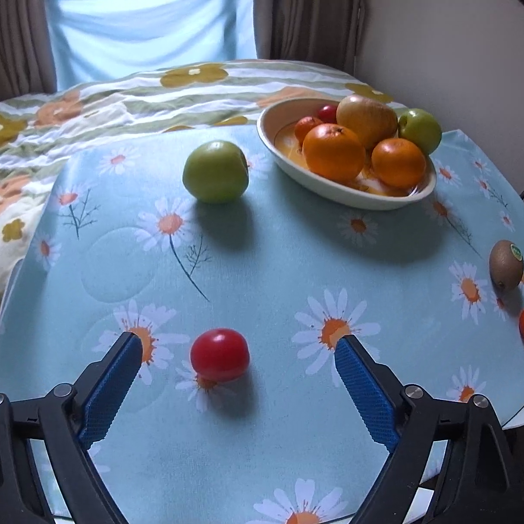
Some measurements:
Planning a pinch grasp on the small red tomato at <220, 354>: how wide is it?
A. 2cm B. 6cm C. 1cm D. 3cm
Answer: D
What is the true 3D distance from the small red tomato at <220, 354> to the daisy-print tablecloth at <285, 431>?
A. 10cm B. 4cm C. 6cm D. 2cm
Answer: C
